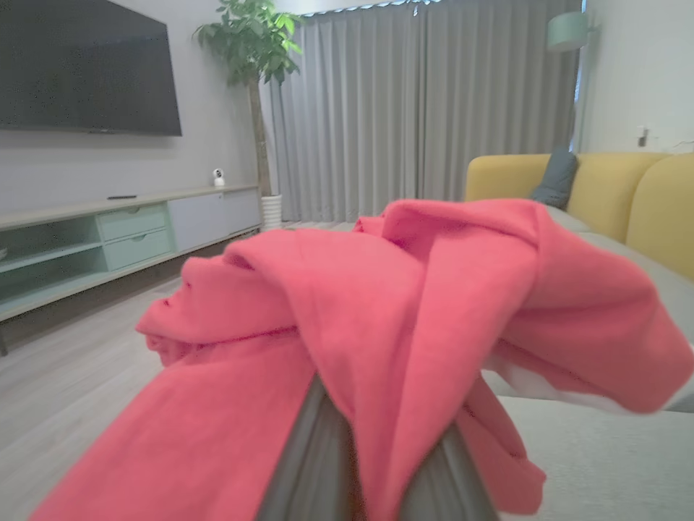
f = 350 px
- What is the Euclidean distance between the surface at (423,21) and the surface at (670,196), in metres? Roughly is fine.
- 3.11 metres.
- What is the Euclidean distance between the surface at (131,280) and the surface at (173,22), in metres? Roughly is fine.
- 1.90 metres.
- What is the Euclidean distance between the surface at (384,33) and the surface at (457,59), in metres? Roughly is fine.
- 0.76 metres.
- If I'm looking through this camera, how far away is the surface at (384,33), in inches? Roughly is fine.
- 138 inches.
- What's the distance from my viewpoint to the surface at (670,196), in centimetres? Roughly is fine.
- 109 centimetres.
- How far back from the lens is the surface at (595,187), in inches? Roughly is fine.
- 68 inches.
